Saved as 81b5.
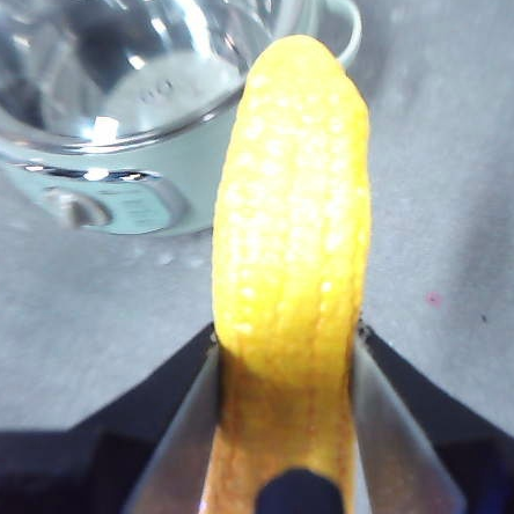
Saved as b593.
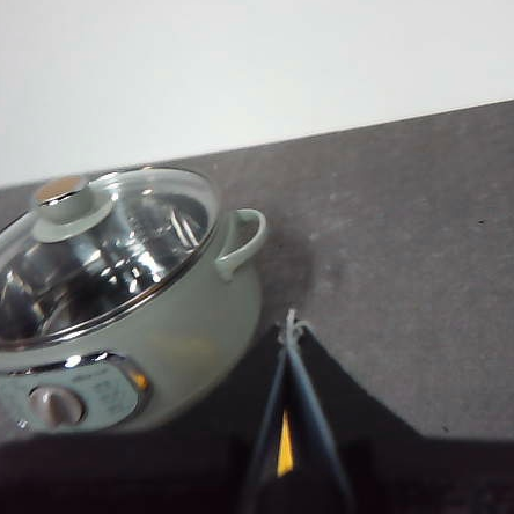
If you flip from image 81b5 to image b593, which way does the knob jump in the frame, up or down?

down

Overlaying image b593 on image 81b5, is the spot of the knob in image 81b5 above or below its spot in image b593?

above

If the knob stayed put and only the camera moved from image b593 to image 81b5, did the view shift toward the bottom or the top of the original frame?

the bottom

